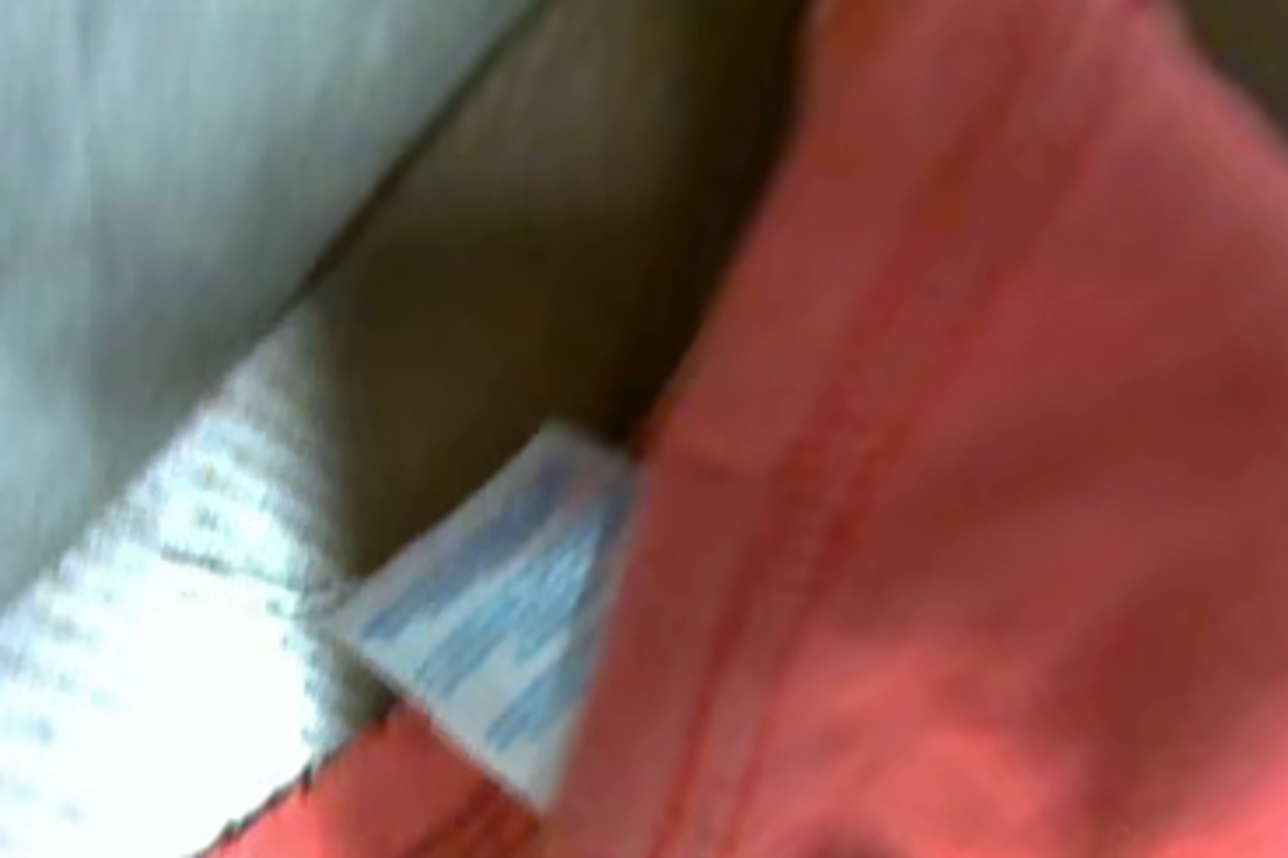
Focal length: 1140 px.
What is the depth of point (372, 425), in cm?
10.9
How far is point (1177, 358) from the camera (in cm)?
10.8
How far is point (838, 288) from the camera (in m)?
0.10
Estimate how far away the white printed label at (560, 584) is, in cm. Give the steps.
True span ≈ 2.9 cm
Endpoints: (433, 721), (629, 511)
Span in the image = √((629 - 433)² + (721 - 511)²) = 287 px
Depth = focal length × true span / span in the image = 1140 × 2.9 / 287 = 11.5 cm
